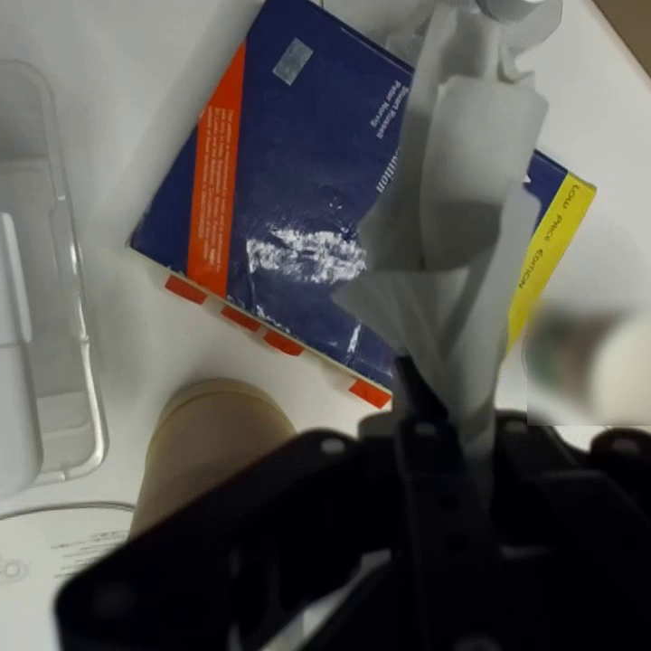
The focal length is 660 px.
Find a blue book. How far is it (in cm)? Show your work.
Location: (278, 179)
Edges: (252, 329), (402, 62)
Apparent size = sqrt((402 - 252)^2 + (329 - 62)^2) = 306 px
Physical size ≈ 18.7 cm
Depth = focal length * physical size / apparent size = 660 * 18.7 / 306 = 40.3 cm
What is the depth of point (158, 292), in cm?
42.9
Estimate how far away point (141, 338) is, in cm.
43.0
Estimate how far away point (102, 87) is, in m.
0.411
